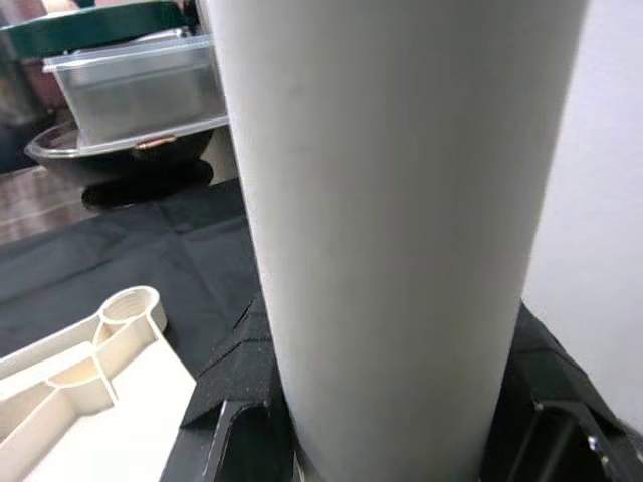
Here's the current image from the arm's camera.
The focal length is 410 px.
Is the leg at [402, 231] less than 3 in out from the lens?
yes

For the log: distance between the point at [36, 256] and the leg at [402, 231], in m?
About 0.534 m apart.

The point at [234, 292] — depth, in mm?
It's 361 mm away.

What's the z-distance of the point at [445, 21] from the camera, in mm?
That's 36 mm.

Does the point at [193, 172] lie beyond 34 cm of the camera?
yes

